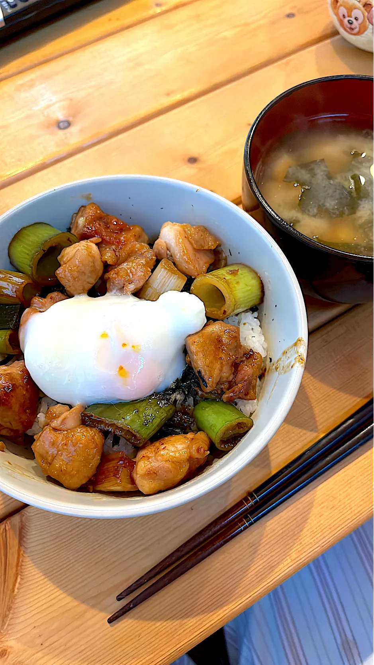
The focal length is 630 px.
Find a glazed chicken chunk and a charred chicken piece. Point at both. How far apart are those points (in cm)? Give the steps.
Glazed chicken chunk: at (69, 449), depth ≈ 27.7 cm
Charred chicken piece: at (169, 461), depth ≈ 27.0 cm
Offset across the image ≈ 4.4 cm
Depth offset = 27.7 - 27.0 = 0.7 cm
Straight-line distance = sqrt(offset across the image^2 + depth offset^2) = sqrt(4.4^2 + 0.7^2) = 4.5 cm
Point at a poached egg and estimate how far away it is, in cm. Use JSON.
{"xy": [109, 346], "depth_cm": 29.9}
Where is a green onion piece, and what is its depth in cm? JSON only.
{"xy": [130, 418], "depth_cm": 29.2}
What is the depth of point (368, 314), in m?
0.367
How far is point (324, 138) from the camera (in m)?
0.375
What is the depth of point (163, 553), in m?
0.304
